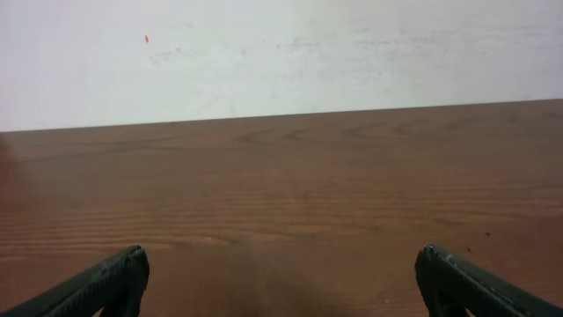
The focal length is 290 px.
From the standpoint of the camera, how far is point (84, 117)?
1.914 feet

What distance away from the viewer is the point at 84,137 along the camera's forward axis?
55.7 cm

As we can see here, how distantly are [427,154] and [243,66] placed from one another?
1.201 feet

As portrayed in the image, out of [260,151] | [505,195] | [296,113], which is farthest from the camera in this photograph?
[296,113]

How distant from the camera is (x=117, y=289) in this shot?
7.8 centimetres

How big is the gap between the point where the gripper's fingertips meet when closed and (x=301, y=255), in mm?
216

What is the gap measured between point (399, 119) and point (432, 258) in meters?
0.538

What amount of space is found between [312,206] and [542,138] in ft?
1.457

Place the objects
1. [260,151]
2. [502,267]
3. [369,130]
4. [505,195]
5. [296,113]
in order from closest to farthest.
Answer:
[502,267], [505,195], [260,151], [369,130], [296,113]

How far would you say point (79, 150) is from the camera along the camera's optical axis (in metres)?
0.512

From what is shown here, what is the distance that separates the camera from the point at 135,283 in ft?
0.286

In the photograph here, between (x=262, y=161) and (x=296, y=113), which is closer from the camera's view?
(x=262, y=161)

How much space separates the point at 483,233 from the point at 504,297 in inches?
12.39

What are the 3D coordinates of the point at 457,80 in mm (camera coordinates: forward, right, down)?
(591, 363, -164)

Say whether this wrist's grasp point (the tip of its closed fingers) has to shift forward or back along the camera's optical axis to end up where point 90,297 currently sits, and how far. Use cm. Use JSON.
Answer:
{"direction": "back", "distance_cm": 2.8}

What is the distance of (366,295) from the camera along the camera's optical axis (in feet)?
0.848

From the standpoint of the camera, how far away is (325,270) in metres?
0.282

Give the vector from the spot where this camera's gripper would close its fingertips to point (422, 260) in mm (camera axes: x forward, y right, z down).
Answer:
(-2, 46, -1)

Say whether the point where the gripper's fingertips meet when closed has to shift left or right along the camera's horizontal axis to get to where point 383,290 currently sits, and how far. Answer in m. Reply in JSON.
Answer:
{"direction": "right", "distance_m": 0.092}

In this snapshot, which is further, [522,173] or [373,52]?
[373,52]

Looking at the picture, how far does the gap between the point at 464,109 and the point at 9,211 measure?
0.807m

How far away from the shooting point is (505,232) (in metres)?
0.315

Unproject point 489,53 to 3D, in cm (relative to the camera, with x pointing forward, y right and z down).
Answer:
(56.6, 41.2, -21.2)

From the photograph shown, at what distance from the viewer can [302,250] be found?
0.305 metres

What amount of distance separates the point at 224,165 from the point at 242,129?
0.124m

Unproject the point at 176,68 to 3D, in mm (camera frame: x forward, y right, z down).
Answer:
(544, -206, -174)

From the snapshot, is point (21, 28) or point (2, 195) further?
point (21, 28)
